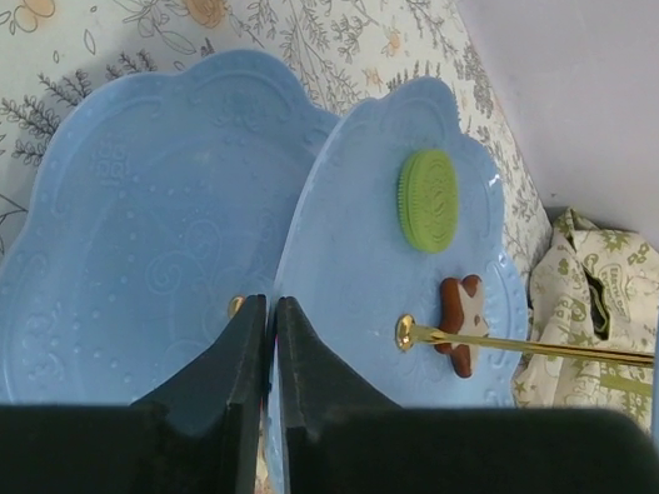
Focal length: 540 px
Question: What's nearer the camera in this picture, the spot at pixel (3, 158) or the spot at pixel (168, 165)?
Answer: spot at pixel (3, 158)

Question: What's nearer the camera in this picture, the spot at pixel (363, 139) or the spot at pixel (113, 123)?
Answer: spot at pixel (363, 139)

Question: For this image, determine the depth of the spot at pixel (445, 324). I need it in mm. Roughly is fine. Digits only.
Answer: 237

